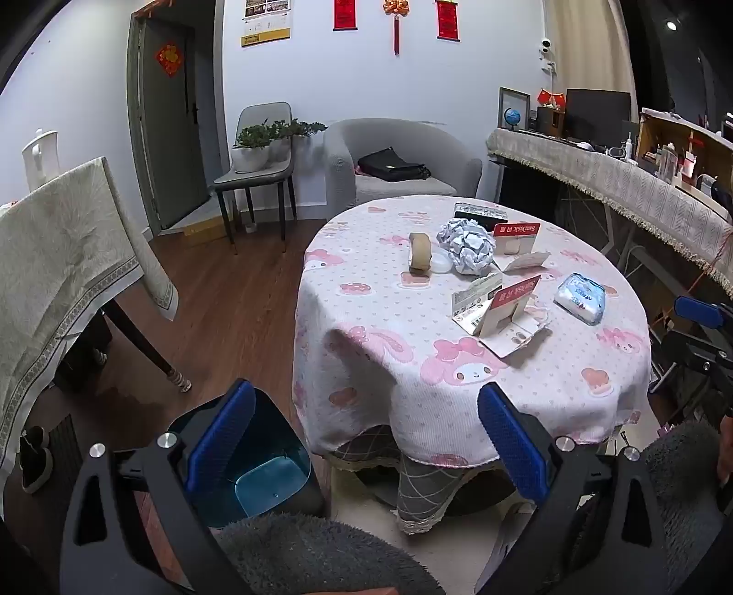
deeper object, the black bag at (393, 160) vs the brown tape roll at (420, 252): black bag
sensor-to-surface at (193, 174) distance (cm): 219.7
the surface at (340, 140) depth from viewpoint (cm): 111.5
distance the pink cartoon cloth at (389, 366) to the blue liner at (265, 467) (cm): 58.2
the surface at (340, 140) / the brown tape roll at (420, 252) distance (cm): 109.0
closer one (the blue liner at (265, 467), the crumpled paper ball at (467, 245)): crumpled paper ball
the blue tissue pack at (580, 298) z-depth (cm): 23.4
